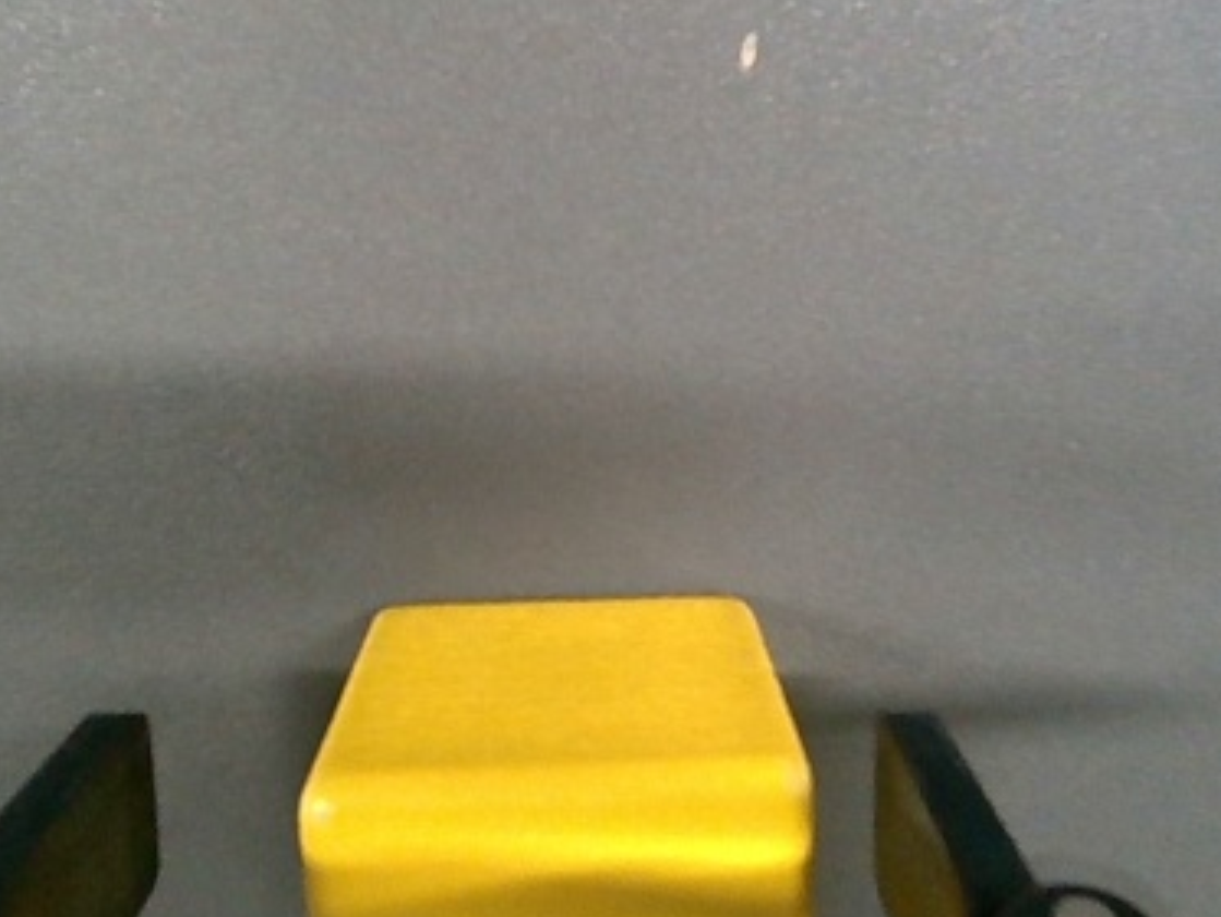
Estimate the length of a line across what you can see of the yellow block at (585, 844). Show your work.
Physical size ≈ 4.7 cm
Opposite edges: (302, 844), (810, 844)
Apparent size = 810 - 302 = 508 px
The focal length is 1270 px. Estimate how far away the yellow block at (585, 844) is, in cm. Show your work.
Distance from the camera = focal length * physical size / apparent size = 1270 * 4.7 / 508 = 11.8 cm
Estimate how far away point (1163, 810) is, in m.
0.171
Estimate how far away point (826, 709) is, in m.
0.169
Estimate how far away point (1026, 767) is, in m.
0.170
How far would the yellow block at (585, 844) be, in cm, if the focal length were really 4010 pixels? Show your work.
Distance from the camera = focal length * physical size / apparent size = 4010 * 4.7 / 508 = 37.1 cm
